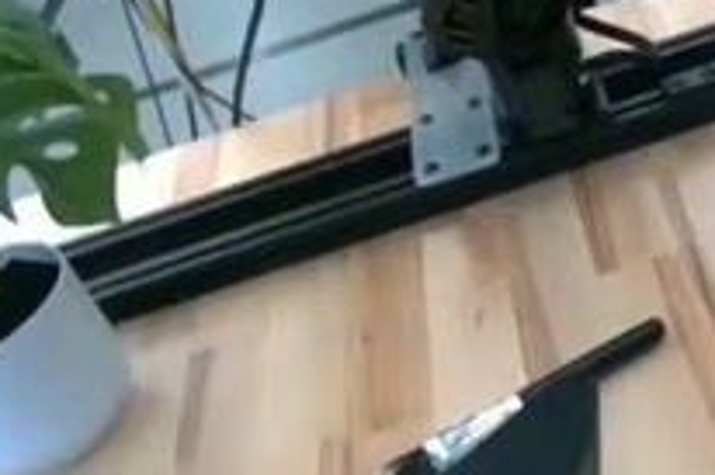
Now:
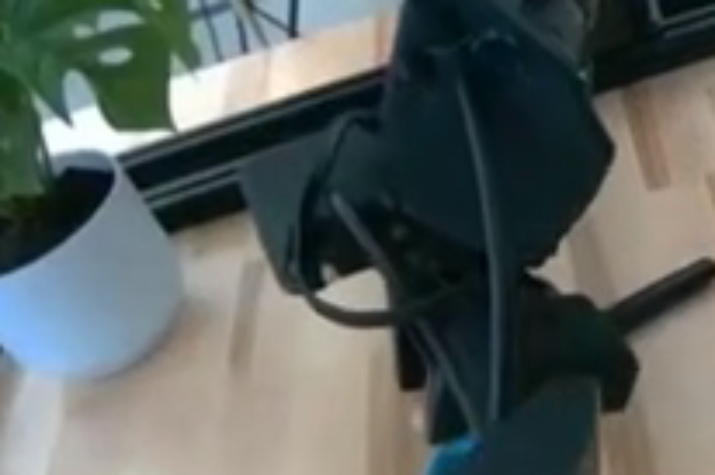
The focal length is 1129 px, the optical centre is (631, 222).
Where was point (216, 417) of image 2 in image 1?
out of view
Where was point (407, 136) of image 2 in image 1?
moved
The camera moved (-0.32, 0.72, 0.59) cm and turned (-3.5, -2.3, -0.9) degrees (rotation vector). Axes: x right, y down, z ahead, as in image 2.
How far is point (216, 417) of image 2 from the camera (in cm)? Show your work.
Match in image 1: out of view, so can't triangulate
Depth ≈ 51.9 cm
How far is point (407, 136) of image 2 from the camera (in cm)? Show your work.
Match in image 1: it moved, so can't triangulate
Depth ≈ 31.5 cm
